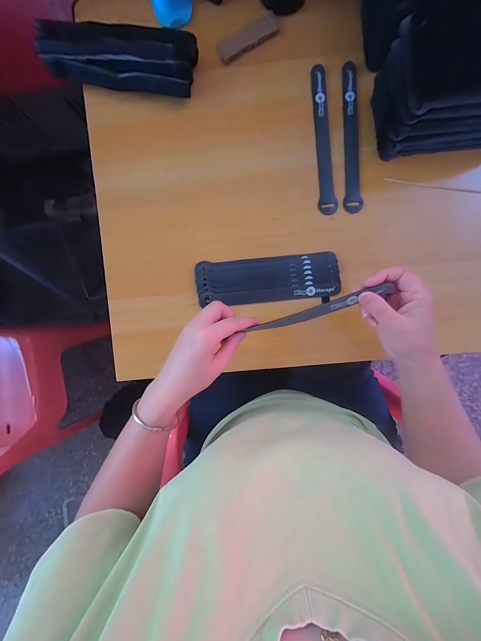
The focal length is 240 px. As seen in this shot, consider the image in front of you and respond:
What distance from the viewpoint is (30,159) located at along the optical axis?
0.864m

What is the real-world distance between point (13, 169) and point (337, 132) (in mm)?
1057

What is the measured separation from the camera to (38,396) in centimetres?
57.7

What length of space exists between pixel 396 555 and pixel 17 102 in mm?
1334

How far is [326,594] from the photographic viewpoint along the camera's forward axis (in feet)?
0.487

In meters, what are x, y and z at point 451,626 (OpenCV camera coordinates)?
(0.115, 0.167, 0.124)

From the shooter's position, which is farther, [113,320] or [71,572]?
[113,320]

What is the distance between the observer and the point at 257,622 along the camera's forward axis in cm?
14.2

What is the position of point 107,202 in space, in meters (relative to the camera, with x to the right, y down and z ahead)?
(-0.194, -0.173, 0.360)

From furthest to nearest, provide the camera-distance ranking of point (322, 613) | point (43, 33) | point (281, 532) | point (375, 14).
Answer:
point (43, 33), point (375, 14), point (281, 532), point (322, 613)

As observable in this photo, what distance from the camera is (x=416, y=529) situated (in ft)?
0.502

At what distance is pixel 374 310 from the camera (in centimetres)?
24.6

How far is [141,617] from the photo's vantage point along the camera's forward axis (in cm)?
14.8

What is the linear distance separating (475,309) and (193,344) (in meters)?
0.503

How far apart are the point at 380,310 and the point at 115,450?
0.336 m

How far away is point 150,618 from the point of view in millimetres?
146

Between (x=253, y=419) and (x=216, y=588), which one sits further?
(x=253, y=419)

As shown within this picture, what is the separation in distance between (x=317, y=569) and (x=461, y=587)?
81 millimetres

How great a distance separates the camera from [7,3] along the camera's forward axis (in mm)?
449

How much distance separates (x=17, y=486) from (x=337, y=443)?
53.79 inches

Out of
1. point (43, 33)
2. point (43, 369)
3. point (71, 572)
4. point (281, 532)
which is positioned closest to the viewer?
point (281, 532)

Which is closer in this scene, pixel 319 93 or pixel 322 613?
pixel 322 613

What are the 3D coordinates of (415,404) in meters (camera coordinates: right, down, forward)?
(0.216, 0.103, 0.283)
